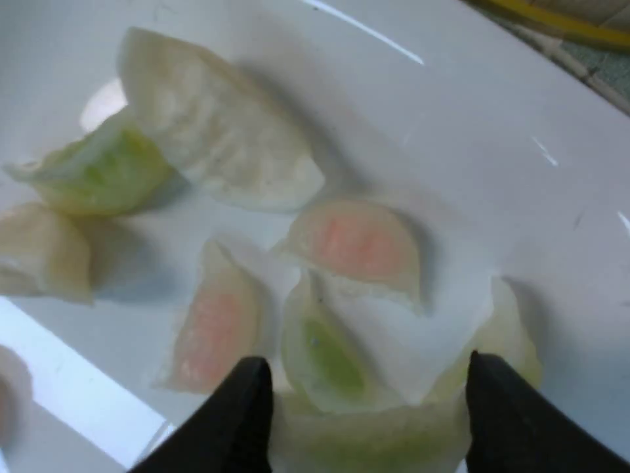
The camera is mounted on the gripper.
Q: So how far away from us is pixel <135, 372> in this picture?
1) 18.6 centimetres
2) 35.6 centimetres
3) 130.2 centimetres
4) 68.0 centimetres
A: 1
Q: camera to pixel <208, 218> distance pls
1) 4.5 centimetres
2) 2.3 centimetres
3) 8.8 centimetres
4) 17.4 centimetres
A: 4
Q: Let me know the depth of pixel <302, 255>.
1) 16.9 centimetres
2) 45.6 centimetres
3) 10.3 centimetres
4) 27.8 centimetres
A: 1
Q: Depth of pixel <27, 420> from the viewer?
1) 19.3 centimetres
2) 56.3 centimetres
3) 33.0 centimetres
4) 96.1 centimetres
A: 1
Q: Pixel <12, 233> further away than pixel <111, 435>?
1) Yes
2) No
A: 2
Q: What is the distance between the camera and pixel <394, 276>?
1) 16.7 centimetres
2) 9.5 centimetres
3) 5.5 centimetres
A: 1
